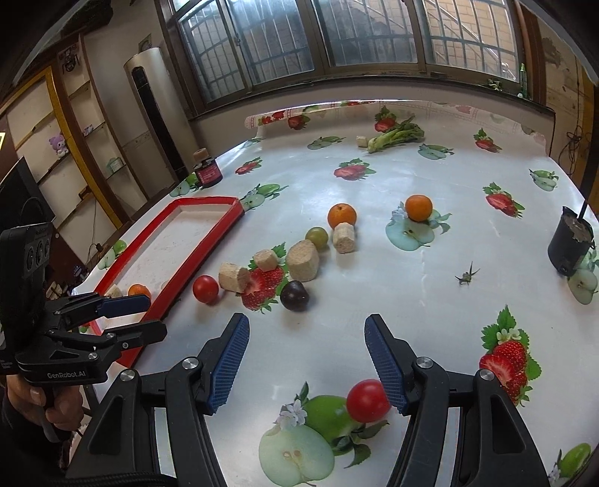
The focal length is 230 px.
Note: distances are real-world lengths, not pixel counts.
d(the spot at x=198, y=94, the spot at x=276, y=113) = 1853 millimeters.
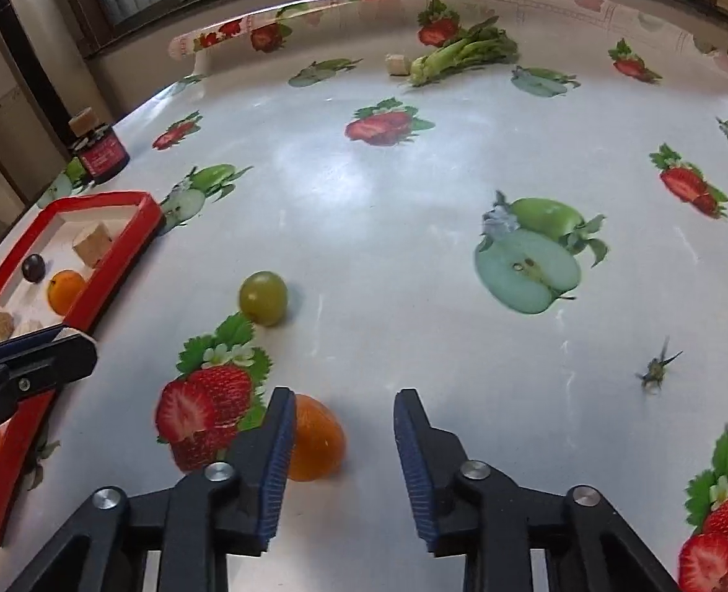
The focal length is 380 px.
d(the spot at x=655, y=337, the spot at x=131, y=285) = 333 millimeters.
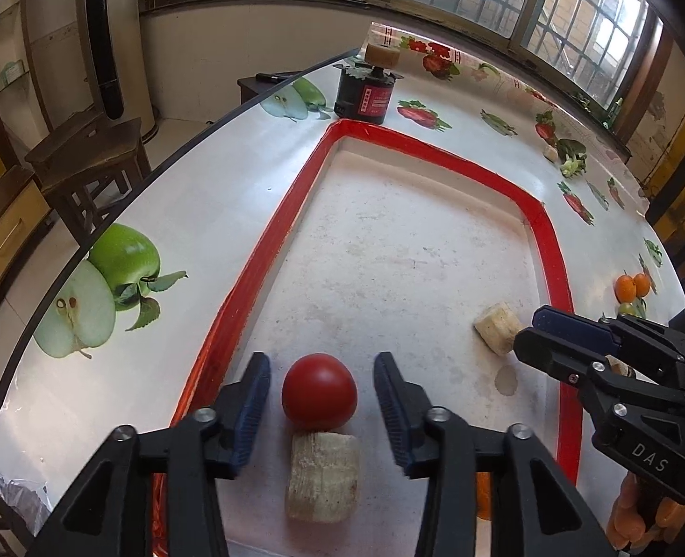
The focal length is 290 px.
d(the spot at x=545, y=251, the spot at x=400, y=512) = 225 millimeters.
